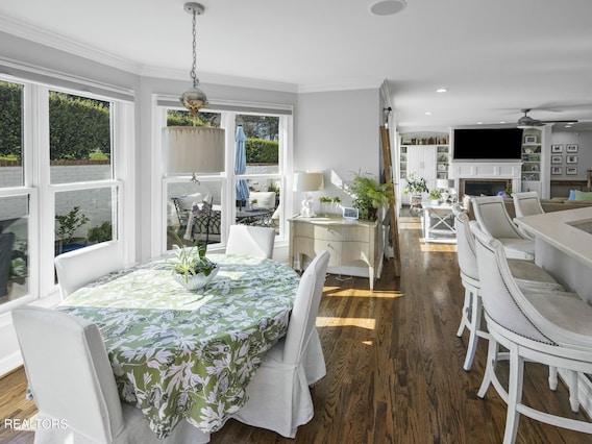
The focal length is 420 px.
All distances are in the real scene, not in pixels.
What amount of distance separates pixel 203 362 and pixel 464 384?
1765mm

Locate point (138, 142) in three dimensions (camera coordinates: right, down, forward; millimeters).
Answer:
(-1610, -814, 4321)

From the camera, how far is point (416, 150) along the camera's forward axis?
1191cm

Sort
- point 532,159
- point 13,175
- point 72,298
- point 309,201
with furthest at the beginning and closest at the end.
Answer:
point 532,159
point 309,201
point 13,175
point 72,298

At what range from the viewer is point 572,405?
2.26 m

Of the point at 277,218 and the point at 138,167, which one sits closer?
the point at 138,167

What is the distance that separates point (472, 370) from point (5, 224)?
3.44 metres

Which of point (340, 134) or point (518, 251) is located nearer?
point (518, 251)

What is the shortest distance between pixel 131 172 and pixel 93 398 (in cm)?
314

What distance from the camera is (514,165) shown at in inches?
397

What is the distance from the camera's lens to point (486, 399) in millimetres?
2409

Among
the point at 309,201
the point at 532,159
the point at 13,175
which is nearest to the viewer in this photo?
the point at 13,175

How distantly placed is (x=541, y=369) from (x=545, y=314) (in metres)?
1.31

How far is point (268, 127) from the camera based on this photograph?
5.28 m

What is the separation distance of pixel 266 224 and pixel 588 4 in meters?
3.84

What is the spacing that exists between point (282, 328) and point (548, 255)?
210cm

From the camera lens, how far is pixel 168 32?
323 centimetres

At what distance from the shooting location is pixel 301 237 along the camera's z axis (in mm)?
4945

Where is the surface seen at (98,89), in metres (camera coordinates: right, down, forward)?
(-1.72, -1.16, 3.71)

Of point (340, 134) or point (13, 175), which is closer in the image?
point (13, 175)

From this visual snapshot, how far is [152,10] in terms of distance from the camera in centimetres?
278

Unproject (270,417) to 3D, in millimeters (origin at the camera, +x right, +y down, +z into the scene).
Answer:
(-128, 989, 2120)

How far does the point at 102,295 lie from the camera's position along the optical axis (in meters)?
2.25
